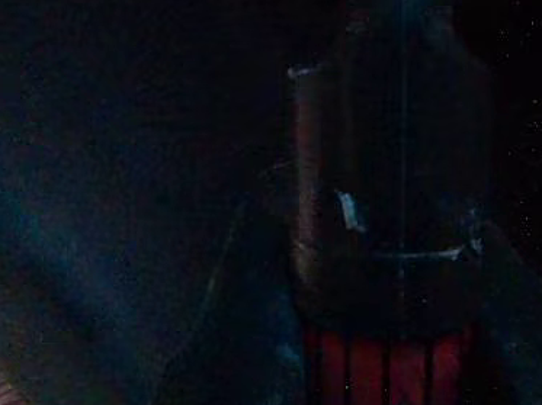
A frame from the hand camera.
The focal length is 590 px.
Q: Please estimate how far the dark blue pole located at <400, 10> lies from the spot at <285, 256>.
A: roughly 3.0 cm
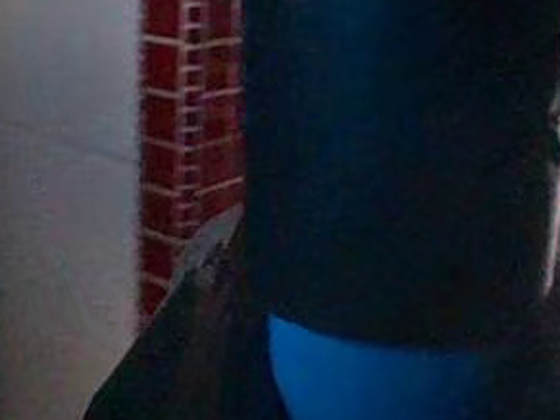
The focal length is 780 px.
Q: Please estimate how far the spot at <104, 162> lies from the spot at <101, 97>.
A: roughly 6.8 cm
